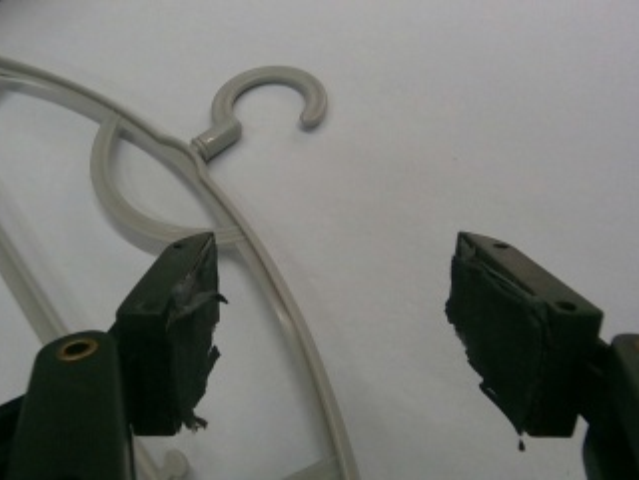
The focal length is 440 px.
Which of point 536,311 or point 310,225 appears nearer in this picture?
point 536,311

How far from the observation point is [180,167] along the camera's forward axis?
0.738 feet

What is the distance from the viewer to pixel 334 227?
0.203 m

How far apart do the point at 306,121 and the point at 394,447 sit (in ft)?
0.530

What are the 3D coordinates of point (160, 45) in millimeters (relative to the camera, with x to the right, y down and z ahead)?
(-104, -128, 278)

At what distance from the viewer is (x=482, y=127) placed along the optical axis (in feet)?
0.748

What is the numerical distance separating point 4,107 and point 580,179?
0.326 meters

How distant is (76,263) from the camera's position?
0.200 metres

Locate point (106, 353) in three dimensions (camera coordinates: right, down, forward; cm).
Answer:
(-3.3, 1.7, 6.5)

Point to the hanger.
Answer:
(176, 151)

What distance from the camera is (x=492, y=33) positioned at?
0.866 ft

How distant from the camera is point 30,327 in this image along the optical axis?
18.5 cm

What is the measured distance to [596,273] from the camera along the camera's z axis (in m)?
0.185

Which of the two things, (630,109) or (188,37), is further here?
(188,37)

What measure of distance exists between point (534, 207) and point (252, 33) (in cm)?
19.9

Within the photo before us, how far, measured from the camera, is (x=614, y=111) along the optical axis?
0.229 meters

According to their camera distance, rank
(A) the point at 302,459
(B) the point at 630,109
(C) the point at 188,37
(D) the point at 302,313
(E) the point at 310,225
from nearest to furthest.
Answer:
(A) the point at 302,459, (D) the point at 302,313, (E) the point at 310,225, (B) the point at 630,109, (C) the point at 188,37
